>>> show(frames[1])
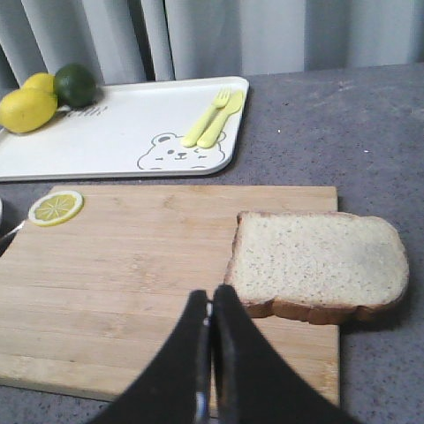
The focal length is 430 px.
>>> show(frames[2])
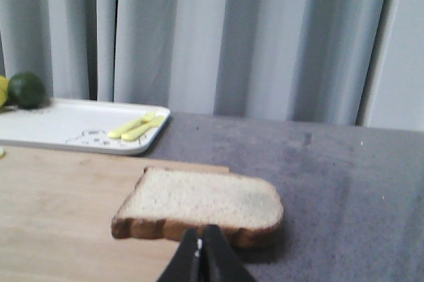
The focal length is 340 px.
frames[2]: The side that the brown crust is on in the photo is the left.
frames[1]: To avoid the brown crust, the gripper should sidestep left.
